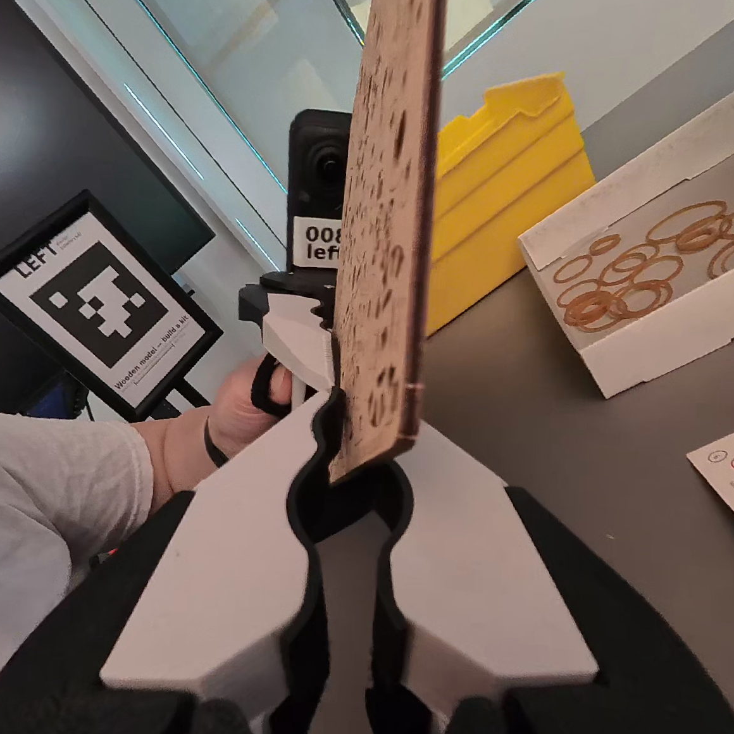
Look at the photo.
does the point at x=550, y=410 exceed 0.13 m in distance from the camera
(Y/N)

Y

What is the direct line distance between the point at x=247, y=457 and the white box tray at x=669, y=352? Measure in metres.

0.220 m

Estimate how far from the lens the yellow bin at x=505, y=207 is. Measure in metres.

0.417 m

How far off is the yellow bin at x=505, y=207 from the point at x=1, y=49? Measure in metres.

1.375 m

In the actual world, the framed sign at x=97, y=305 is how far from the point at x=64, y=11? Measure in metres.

2.098 m

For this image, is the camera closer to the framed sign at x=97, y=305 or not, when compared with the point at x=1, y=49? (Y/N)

Y

